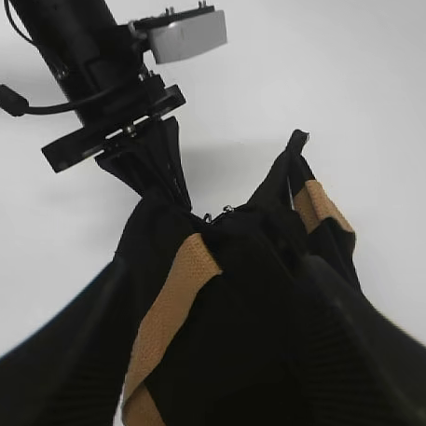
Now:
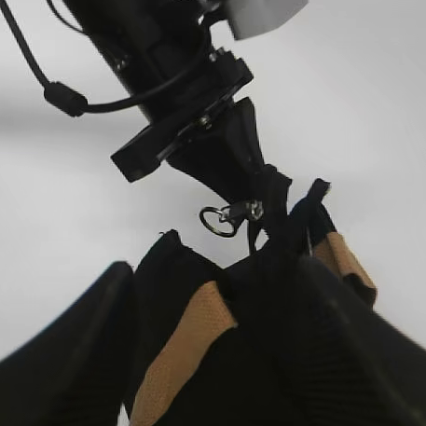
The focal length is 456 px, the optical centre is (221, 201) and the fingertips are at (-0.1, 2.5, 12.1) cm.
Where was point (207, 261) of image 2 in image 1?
[192, 216]
